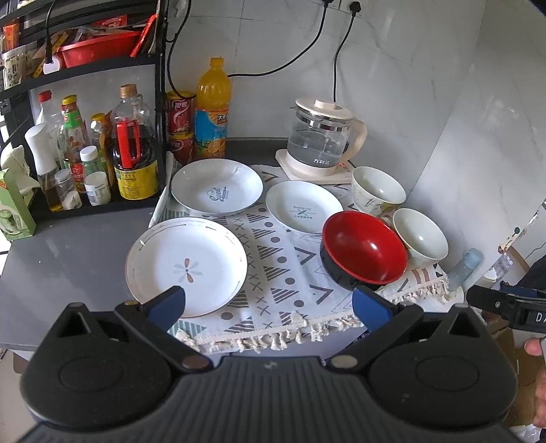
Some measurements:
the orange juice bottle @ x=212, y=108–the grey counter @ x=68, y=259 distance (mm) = 439
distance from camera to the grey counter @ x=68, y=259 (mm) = 371
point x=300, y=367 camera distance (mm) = 57
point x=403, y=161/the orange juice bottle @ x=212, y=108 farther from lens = point x=403, y=161
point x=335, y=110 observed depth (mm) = 566
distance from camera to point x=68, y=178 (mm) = 393
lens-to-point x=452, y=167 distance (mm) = 905
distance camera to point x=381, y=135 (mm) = 836
